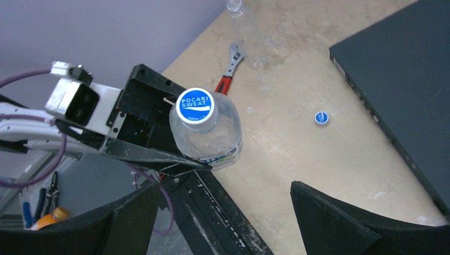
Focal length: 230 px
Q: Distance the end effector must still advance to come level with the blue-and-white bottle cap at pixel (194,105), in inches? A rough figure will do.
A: about 2 inches
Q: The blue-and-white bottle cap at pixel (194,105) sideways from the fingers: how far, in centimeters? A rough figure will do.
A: left 2 centimeters
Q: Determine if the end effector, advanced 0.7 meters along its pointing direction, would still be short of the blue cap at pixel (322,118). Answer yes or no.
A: no
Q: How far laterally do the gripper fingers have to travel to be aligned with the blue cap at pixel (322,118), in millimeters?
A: right 214 millimeters
